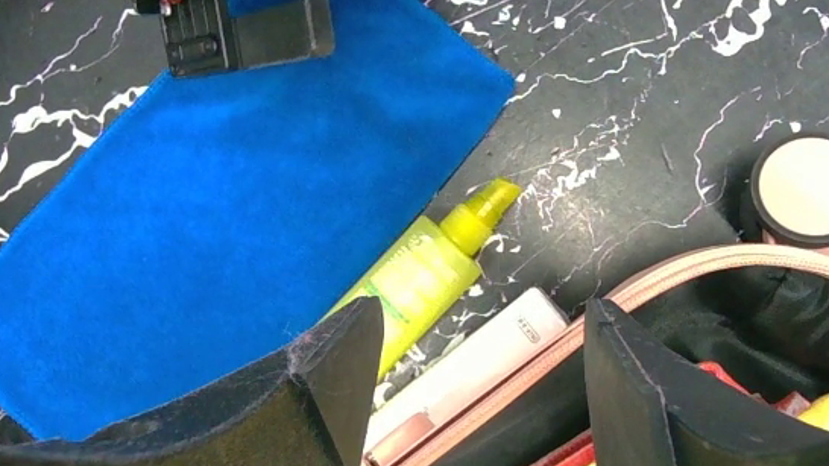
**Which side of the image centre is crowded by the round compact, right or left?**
right

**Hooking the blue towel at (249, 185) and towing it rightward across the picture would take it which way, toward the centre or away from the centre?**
toward the centre

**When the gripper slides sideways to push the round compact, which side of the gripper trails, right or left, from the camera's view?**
left

